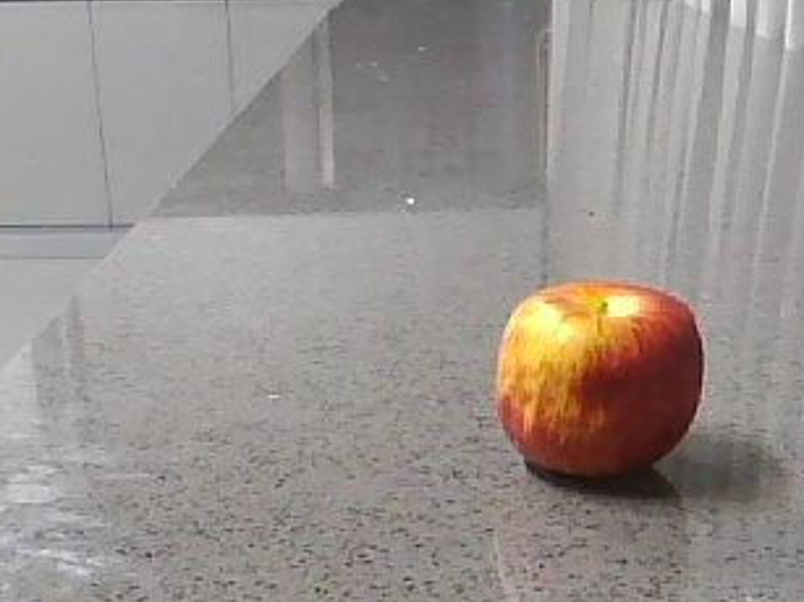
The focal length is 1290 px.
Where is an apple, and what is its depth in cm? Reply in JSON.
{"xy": [601, 357], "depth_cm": 42.8}
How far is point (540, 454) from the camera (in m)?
0.451
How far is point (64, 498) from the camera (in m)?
0.460
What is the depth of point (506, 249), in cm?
77.3
